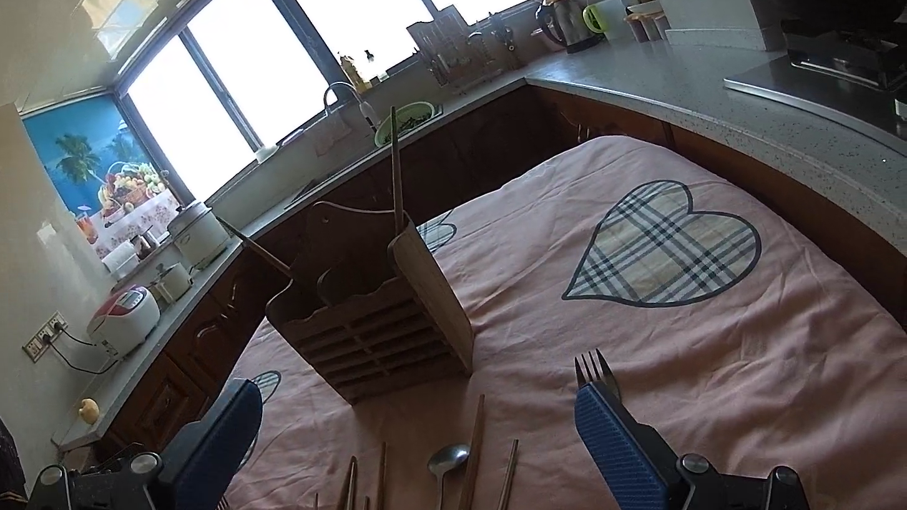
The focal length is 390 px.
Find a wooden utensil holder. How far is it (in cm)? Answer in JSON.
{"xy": [371, 312], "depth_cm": 29.7}
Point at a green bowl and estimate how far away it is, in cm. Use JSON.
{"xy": [416, 109], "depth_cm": 159.6}
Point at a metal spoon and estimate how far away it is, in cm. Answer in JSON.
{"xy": [454, 456], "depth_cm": 25.2}
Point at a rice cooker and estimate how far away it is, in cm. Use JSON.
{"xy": [121, 323], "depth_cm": 107.1}
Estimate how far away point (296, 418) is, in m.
0.39
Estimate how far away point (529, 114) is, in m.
1.25
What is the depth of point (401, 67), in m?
1.78
